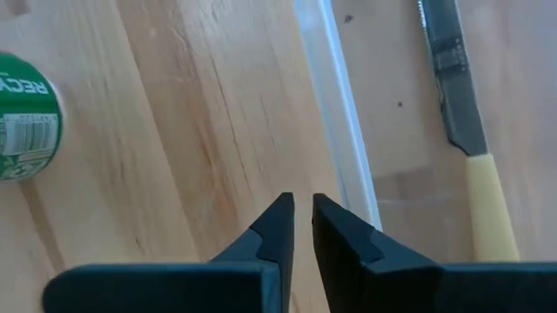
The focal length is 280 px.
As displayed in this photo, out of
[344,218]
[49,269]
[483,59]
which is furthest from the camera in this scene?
[49,269]

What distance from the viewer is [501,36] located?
0.13 m

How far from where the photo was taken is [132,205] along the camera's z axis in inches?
6.02

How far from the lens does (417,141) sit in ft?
0.46

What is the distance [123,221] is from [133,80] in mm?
76

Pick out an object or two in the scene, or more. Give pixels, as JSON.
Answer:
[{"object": "tray wall", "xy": [335, 103]}]

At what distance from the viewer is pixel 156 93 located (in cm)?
14.3

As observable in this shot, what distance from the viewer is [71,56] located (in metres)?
0.14

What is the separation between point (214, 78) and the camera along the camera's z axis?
14.1cm

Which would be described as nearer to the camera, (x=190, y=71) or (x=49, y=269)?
(x=190, y=71)

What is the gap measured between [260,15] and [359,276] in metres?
0.12

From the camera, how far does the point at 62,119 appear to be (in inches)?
5.86

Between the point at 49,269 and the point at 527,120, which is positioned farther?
the point at 49,269

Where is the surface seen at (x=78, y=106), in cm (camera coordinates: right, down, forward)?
(-10.2, -2.6, 14.6)

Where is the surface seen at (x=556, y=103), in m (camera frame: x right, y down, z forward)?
(0.131, -0.025, 0.131)

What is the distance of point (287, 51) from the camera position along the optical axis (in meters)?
0.14

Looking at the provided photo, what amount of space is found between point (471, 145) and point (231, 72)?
0.404 feet

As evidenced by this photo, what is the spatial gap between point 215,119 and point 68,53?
3.20 inches
